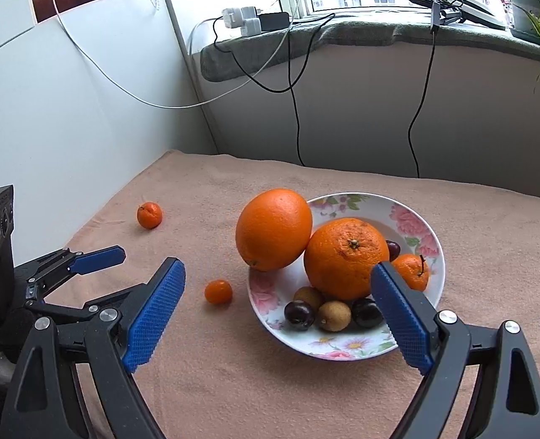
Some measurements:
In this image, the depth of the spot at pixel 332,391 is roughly 16.7 cm.
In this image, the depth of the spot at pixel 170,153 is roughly 53.8 cm.
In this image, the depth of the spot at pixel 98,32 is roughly 31.0 cm.
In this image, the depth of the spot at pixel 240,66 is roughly 46.4 cm.
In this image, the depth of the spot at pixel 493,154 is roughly 32.5 cm.
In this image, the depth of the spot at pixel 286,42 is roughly 38.5 cm.
